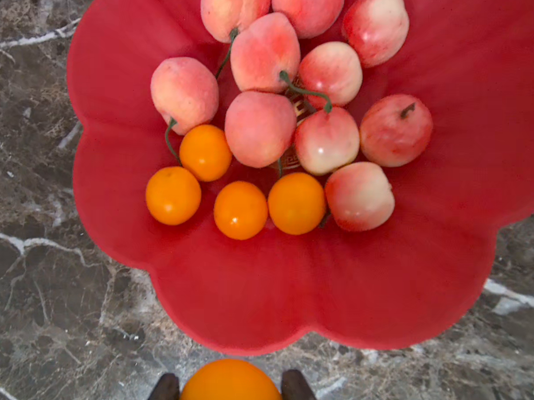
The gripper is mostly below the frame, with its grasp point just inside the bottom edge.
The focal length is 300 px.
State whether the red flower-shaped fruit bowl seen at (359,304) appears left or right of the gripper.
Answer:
Right.
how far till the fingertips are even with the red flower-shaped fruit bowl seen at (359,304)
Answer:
5.2 centimeters.
